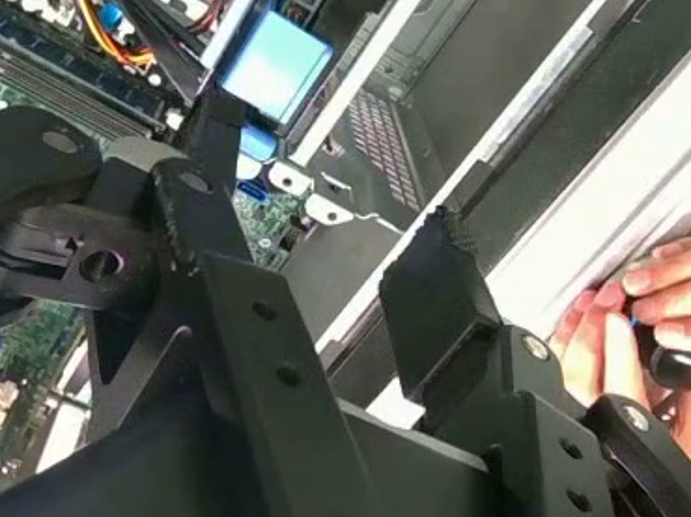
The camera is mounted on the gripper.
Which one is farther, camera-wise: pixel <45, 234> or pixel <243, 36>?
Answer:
I think pixel <243, 36>.
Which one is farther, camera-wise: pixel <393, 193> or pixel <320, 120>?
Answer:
I think pixel <393, 193>.
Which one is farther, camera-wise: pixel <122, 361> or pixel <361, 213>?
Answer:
I think pixel <361, 213>.
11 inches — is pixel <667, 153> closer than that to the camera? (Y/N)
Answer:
N
